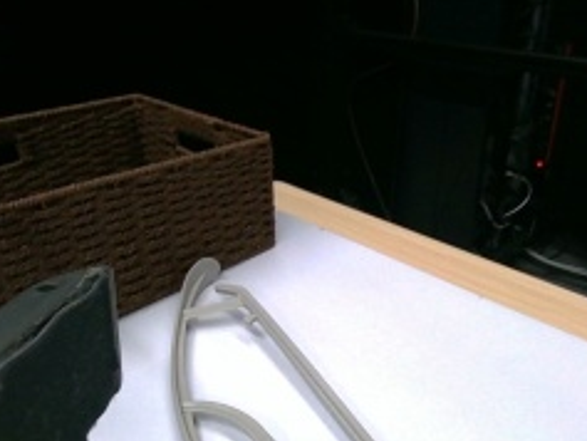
Is the basket at (35, 211) less than 0.2 metres out from the lens?
1. No 2. Yes
1
Which is more close to camera, the spot at pixel (412, 325) or the spot at pixel (479, 112)?
1. the spot at pixel (479, 112) 2. the spot at pixel (412, 325)
2
Given the spot at pixel (335, 271) and the spot at pixel (583, 11), return the one closer to the camera.
1. the spot at pixel (335, 271) 2. the spot at pixel (583, 11)
1
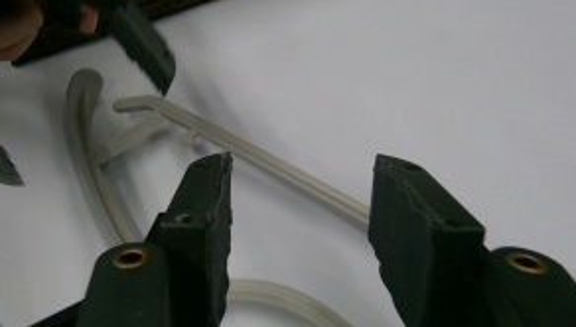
Is the straight bar at (267, 160) less than 0.2 metres out from the lens?
1. No 2. Yes
1
Which is more close to camera, the spot at pixel (328, 326) or the spot at pixel (154, 201)?
1. the spot at pixel (154, 201) 2. the spot at pixel (328, 326)
2
Given the spot at pixel (87, 99) and the spot at pixel (312, 172), return the one closer to the camera.
1. the spot at pixel (87, 99) 2. the spot at pixel (312, 172)
2
